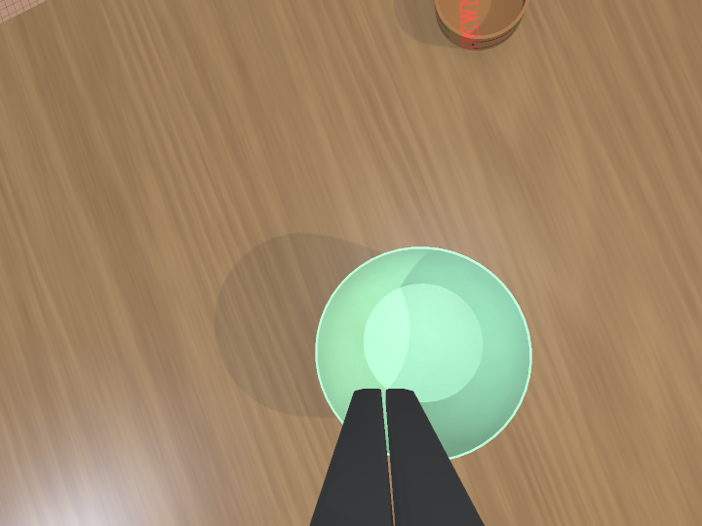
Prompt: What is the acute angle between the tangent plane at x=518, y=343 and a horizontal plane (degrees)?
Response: 73°.

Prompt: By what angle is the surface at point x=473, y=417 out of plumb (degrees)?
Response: 26°.

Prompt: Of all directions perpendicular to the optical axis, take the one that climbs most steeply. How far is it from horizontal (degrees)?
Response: 9°.

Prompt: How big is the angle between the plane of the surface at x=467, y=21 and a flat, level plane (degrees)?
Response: 0°.

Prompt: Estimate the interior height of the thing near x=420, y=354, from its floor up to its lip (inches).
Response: 1.8 inches.

